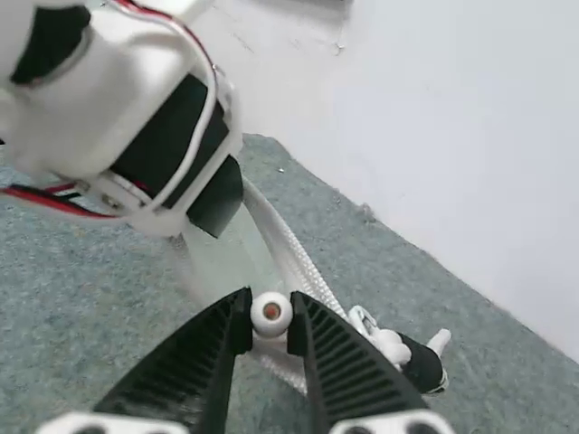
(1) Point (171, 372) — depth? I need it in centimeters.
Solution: ~8.9 centimeters
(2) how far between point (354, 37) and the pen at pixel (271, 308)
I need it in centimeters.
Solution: ~45.9 centimeters
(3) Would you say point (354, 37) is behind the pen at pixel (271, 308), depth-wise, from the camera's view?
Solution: Yes
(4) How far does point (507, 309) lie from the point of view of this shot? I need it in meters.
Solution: ~0.421 meters
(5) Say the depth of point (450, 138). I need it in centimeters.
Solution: ~43.9 centimeters
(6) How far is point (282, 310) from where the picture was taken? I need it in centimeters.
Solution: ~12.4 centimeters
